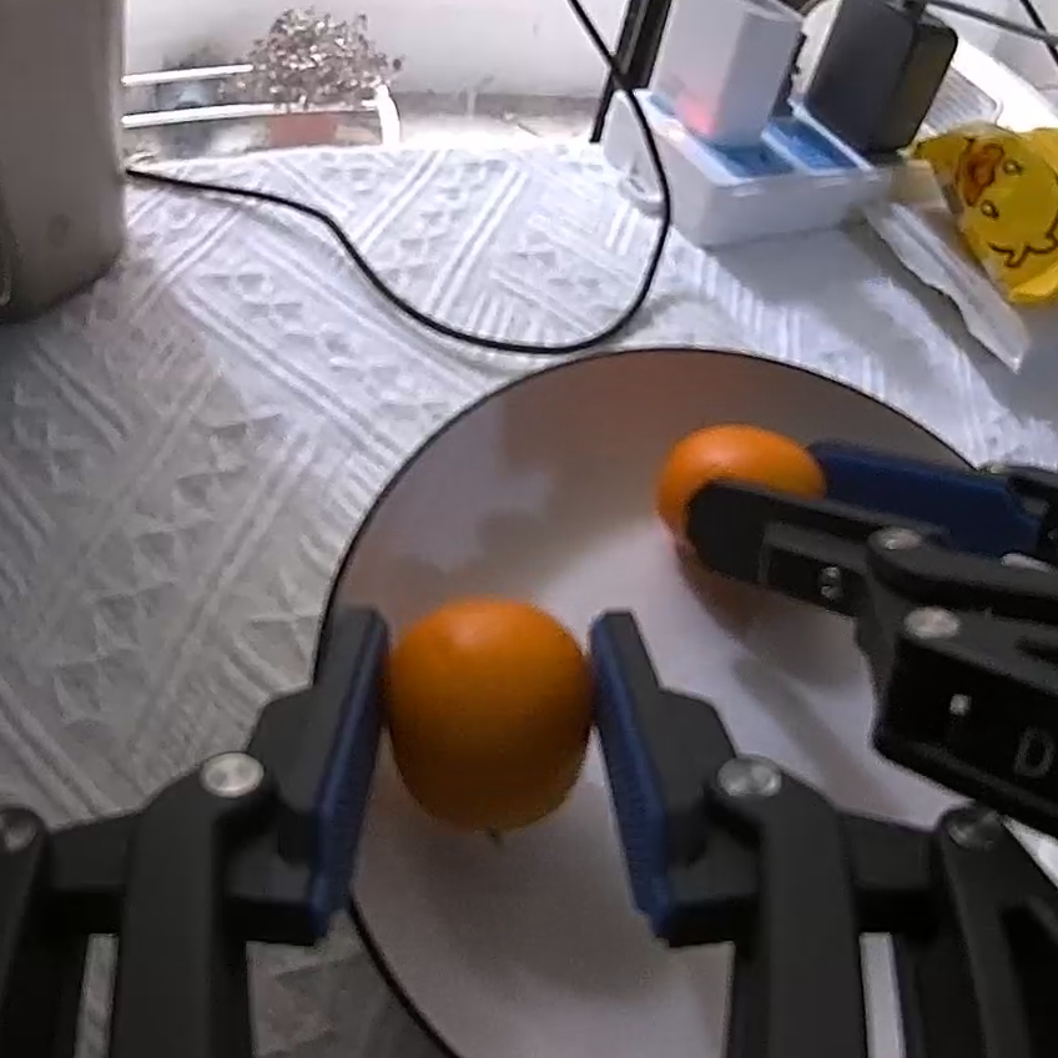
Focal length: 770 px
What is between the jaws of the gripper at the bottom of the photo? An orange fruit
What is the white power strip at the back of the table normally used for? Plugging in electrical devices
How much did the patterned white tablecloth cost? Can't tell from the photo
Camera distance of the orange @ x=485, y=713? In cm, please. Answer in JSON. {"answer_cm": 9.5}
